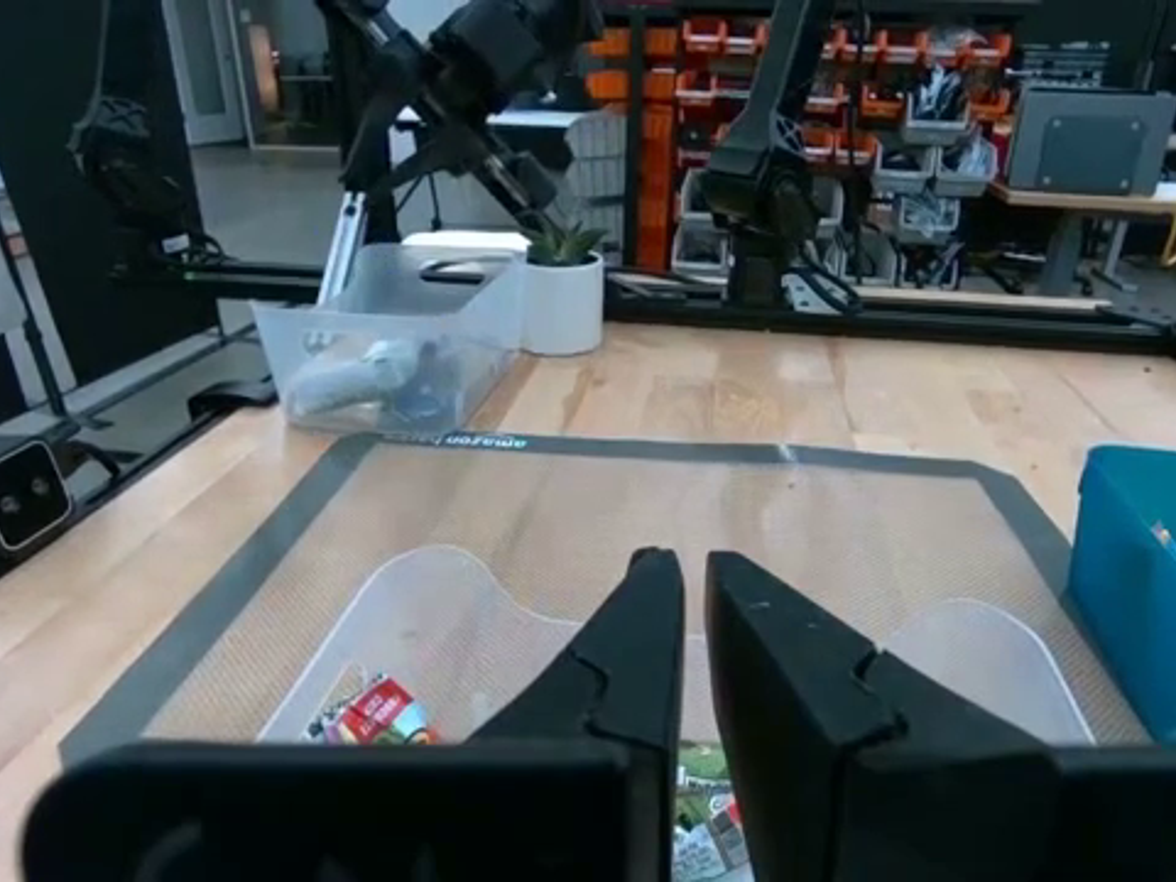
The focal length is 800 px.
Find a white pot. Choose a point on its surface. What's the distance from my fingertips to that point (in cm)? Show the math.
Where the fingertips would meet: at (695, 578), depth ≈ 10.9 cm
White pot: at (559, 302), depth ≈ 64.7 cm
Forward = object depth - fingertip depth = 64.7 - 10.9 = 53.8 cm
Right of the fingertips ≈ -5.9 cm
Down from the fingertips ≈ -13.4 cm
Straight-line distance = √(forward² + right² + down²) = √(53.8² + (-5.9)² + (-13.4)²) = 55.8 cm
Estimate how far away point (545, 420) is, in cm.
55.4
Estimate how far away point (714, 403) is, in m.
0.590
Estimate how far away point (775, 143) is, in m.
0.670
